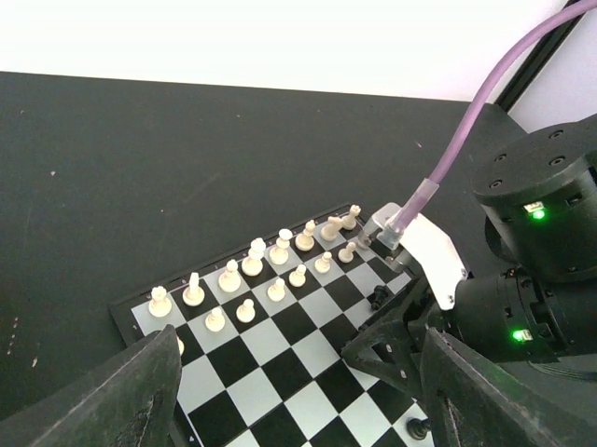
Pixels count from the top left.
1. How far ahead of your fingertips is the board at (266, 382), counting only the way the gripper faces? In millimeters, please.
132mm
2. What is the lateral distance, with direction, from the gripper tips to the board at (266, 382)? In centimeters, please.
3cm left
